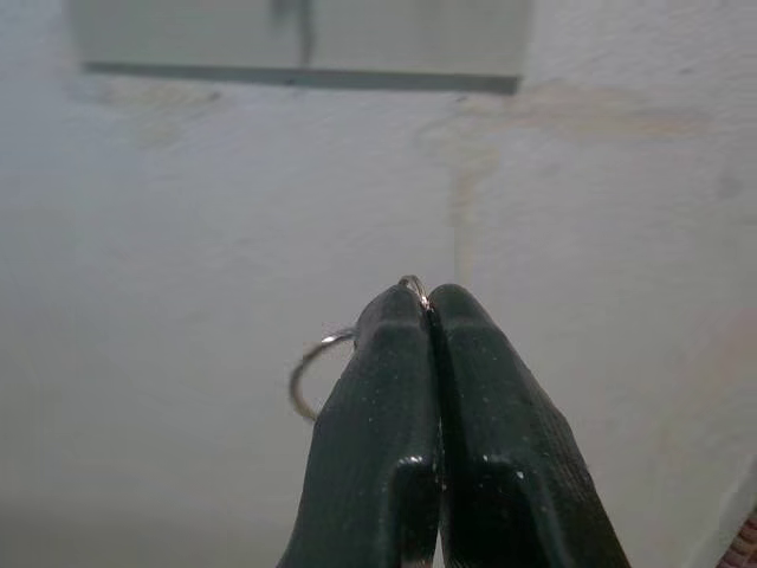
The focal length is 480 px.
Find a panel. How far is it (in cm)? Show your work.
Location: (292, 38)
Opposite edges: (76, 46), (524, 46)
Apparent size = 524 - 76 = 448 px
Real size ≈ 29.3 cm
Depth = focal length × real size / apparent size = 480 × 29.3 / 448 = 31.4 cm
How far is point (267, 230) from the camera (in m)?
0.38
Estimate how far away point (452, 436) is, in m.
0.06
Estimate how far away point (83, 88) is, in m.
0.33
